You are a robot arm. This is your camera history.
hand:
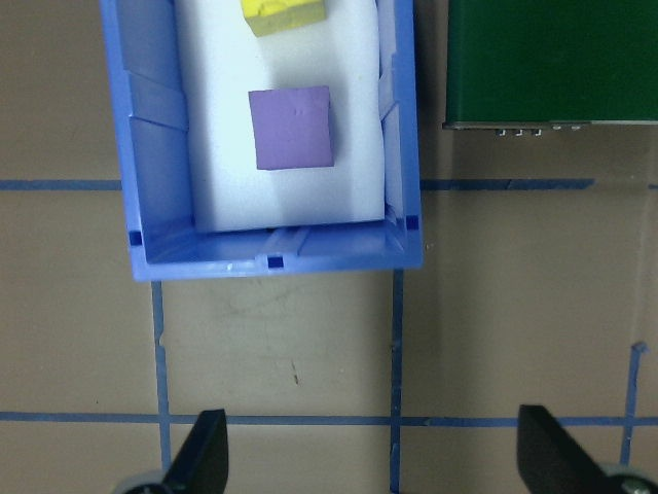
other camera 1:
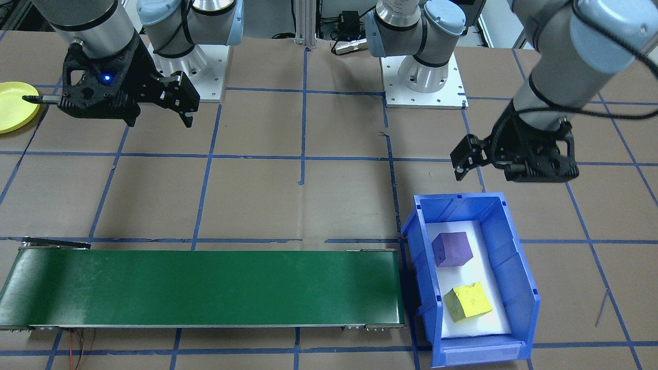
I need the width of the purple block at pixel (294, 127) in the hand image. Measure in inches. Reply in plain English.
It's about 2.0 inches across.

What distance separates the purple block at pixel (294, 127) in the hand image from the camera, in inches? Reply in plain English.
I'd say 12.6 inches.

